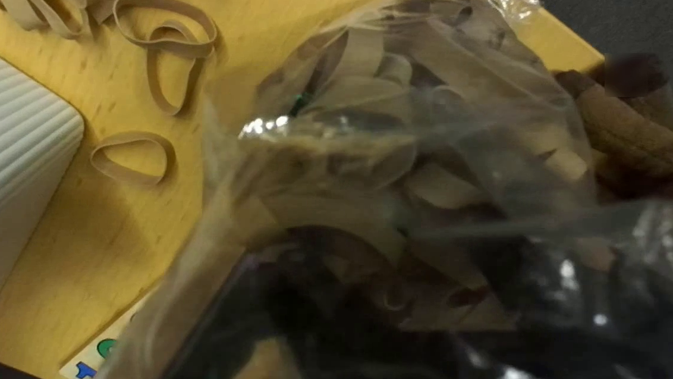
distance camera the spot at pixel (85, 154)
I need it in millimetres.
280 millimetres
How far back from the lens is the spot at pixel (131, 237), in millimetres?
309 millimetres
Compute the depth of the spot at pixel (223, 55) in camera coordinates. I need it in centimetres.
24.8 centimetres
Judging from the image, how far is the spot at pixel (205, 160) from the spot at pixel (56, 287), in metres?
0.174 metres
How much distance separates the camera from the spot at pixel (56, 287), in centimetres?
33.3 centimetres
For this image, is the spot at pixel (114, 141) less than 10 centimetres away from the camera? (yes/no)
No
